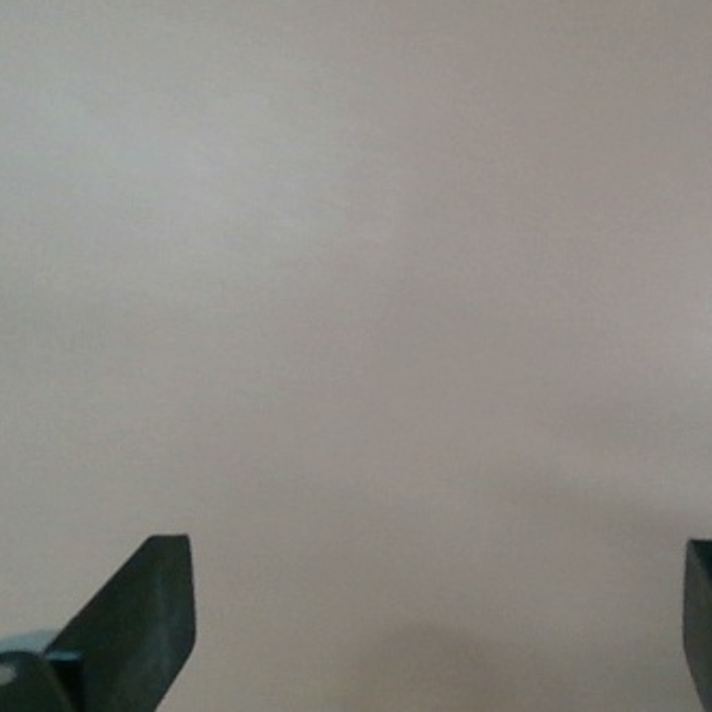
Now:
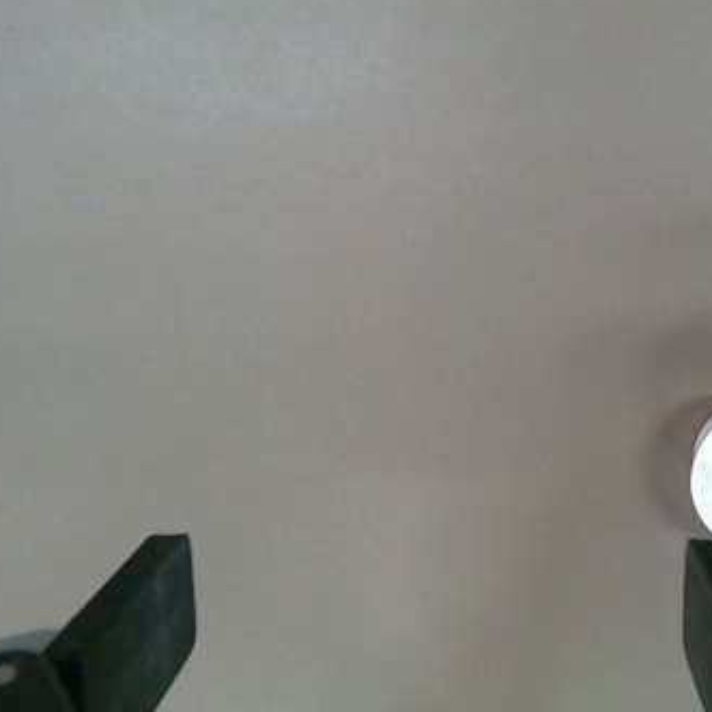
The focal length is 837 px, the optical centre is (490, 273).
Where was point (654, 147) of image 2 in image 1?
[418, 438]
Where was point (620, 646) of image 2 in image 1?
out of view
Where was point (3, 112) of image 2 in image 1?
out of view
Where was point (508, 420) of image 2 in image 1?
[179, 683]
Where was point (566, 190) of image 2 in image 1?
[316, 454]
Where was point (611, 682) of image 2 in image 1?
out of view
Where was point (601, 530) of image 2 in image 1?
out of view
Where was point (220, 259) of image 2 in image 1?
out of view
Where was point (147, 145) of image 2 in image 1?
out of view
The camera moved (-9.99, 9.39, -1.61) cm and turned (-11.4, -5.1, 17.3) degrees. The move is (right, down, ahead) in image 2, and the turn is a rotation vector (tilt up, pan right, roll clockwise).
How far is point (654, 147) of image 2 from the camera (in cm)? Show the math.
In image 1: (418, 438)
Lens distortion: small
With the camera's turn undone = (418, 438) rotated by (11.4, 5.1, -17.3) degrees = (519, 274)
Disparity in x = 519 - 654 = -135 px
Pixels from centre = 519 - 490 = 29 px
Depth = (focal length * move right - pixels from centre * move ahead) / disparity = (837 * (-9.99) - 29 * (-1.61)) / (-135) = (-8361.63 - (-46.69)) / (-135) = -8314.94 / (-135) = 61.6 cm
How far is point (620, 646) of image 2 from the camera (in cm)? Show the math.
In image 1: out of view, so can't triangulate
Depth ≈ 68.1 cm
